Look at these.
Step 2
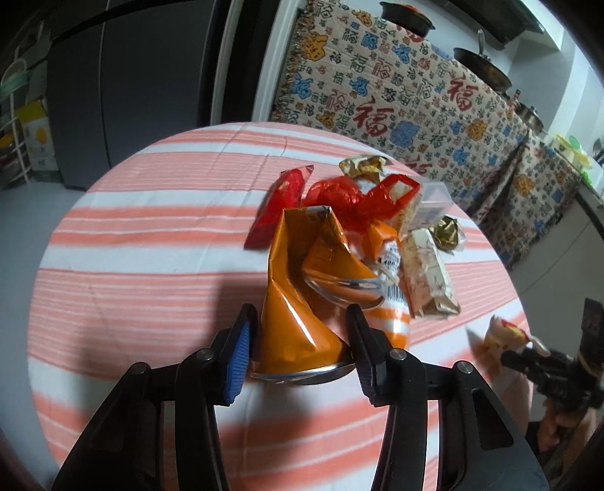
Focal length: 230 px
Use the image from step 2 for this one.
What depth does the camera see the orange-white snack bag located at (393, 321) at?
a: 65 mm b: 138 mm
b

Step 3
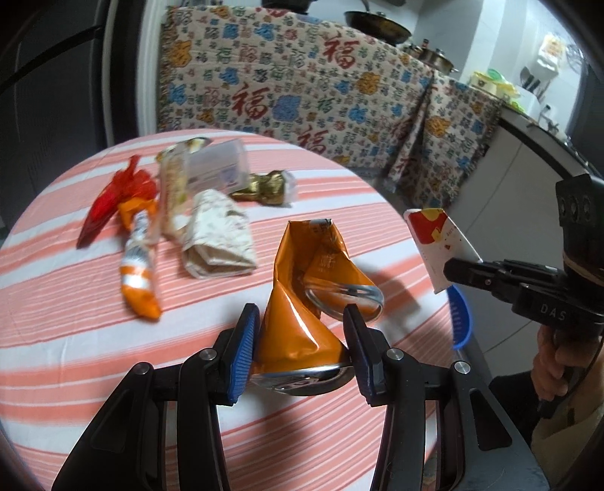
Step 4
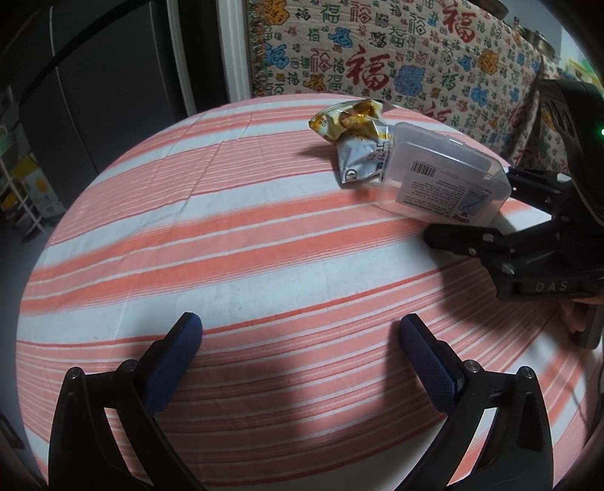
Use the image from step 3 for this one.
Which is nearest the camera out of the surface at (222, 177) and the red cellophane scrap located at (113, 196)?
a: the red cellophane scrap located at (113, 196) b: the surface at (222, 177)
a

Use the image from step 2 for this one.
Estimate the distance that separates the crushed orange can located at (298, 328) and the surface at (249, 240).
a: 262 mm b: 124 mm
b

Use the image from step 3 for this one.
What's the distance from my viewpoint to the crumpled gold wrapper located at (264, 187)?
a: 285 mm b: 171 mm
a

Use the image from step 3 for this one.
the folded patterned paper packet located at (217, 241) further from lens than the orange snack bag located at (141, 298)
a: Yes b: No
a

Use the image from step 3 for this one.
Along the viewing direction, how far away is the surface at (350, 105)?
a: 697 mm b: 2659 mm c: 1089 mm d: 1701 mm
a

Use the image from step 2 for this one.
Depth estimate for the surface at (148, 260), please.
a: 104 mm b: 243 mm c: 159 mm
c

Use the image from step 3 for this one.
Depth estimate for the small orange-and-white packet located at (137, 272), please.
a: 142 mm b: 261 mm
a

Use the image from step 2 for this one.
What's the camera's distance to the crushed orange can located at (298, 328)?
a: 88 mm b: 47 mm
a

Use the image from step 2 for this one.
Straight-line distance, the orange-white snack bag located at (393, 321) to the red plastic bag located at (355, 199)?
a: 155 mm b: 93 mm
b

